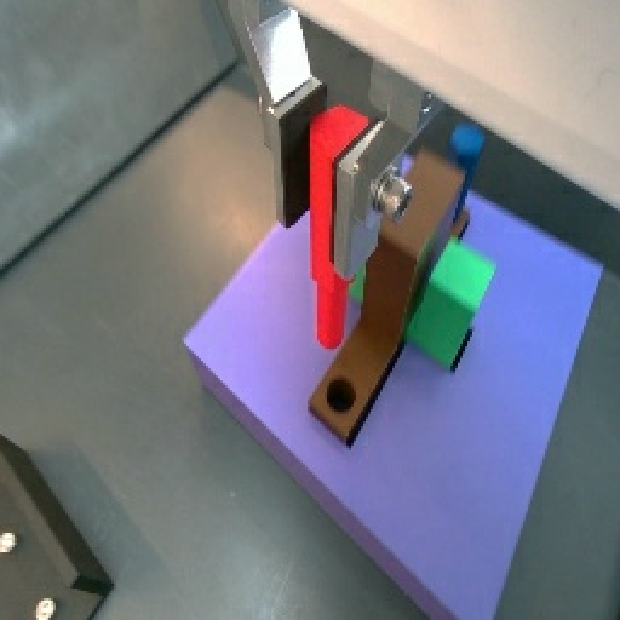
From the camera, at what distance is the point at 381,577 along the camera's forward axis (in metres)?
0.253

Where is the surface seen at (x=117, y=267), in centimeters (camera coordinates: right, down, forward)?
(-18.6, -3.2, 37.7)

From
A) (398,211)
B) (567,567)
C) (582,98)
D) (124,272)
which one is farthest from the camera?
(124,272)

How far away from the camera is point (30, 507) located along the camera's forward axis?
0.771 feet

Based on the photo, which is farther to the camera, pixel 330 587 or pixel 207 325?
pixel 207 325

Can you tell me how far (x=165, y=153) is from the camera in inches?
17.69

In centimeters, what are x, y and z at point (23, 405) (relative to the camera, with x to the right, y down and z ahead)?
(-23.8, 6.1, 31.8)

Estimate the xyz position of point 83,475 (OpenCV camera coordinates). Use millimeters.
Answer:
(-170, 97, 290)

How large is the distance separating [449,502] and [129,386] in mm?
257

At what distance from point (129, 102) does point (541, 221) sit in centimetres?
46.1

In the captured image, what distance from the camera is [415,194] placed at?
21.8 cm

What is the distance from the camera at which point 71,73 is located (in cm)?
41.3

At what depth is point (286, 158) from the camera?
0.447ft

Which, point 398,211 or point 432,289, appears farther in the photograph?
point 432,289

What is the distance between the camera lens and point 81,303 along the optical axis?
0.360m

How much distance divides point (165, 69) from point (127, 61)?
0.044m

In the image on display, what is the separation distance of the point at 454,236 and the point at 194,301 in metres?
0.232

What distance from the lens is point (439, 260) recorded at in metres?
0.229

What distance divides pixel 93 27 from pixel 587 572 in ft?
1.947

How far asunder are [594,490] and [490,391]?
107 millimetres

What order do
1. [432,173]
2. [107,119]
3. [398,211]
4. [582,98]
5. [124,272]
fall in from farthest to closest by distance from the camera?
1. [107,119]
2. [124,272]
3. [432,173]
4. [398,211]
5. [582,98]

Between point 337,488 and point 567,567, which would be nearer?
point 337,488

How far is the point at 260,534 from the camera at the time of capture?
0.880ft
